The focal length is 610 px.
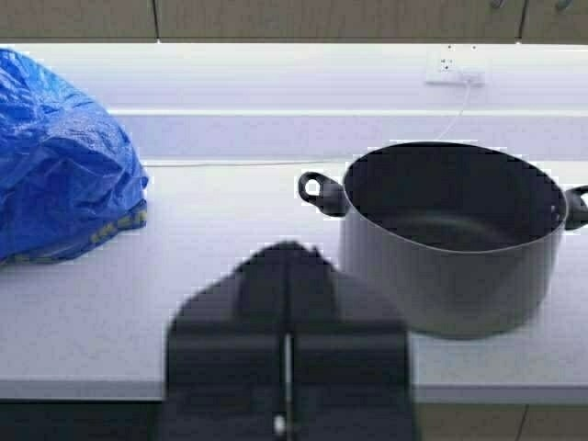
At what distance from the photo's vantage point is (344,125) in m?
1.06

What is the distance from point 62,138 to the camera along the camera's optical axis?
775mm

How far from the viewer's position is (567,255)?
84.4 cm

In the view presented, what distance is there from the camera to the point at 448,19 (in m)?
0.68

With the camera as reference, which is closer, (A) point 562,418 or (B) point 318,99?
(A) point 562,418

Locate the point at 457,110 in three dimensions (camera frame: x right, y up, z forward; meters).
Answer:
(0.287, 0.222, 1.060)

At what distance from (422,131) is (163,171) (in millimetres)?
458

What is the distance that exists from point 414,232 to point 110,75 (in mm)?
571

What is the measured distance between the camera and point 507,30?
27.06 inches

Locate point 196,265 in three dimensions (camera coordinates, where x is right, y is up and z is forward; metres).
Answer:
(-0.130, -0.038, 0.826)

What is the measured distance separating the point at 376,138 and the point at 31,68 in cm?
57.0

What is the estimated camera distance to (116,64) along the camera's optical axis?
40.14 inches

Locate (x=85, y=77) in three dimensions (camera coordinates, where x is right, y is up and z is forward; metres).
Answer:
(-0.349, 0.271, 1.031)

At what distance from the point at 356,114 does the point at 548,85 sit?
33.2 cm

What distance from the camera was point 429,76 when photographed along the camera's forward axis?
1.03 m

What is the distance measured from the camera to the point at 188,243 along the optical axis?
0.87 meters

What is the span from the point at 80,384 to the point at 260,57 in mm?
608

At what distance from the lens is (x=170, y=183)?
1.03 meters

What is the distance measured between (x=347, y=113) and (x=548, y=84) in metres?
0.35

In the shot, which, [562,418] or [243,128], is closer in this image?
[562,418]
